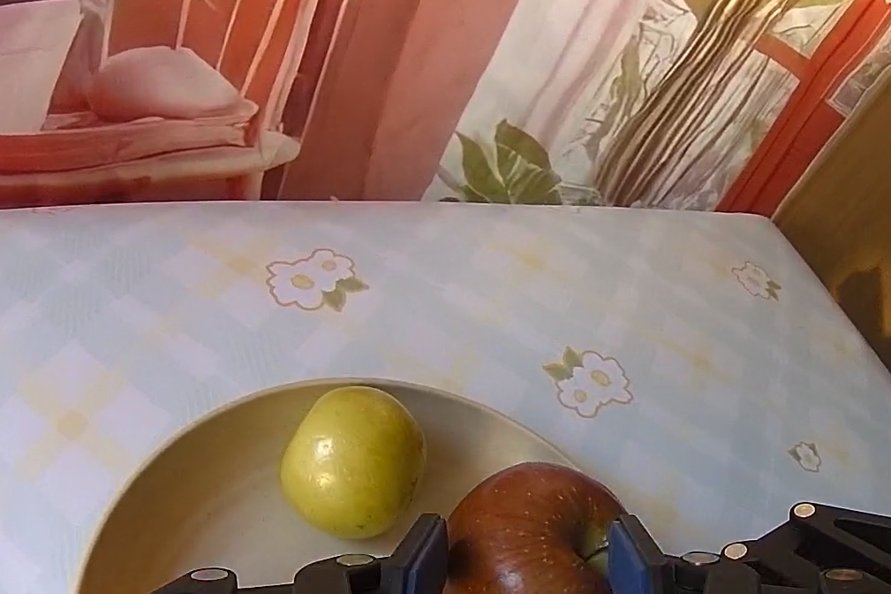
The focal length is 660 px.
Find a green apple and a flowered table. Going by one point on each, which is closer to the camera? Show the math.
Green apple: pixel (353, 461), depth ≈ 18.8 cm
Flowered table: pixel (95, 306), depth ≈ 22.6 cm
Comparison: 18.8 < 22.6
Answer: green apple
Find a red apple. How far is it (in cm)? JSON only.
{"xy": [528, 582], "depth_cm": 14.1}
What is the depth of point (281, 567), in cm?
19.6
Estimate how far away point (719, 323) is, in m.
0.393
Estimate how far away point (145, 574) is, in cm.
16.7
